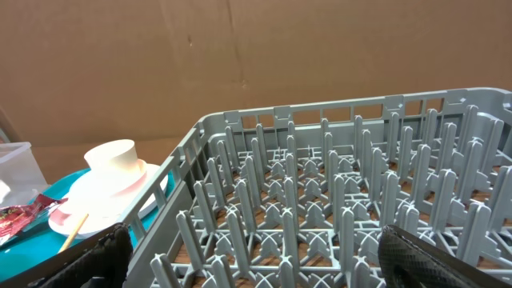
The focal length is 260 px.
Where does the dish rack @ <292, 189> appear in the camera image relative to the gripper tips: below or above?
Above
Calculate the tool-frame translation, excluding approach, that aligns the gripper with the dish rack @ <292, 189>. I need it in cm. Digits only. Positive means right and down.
(4.8, 12.1)
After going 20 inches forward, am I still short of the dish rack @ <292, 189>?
No
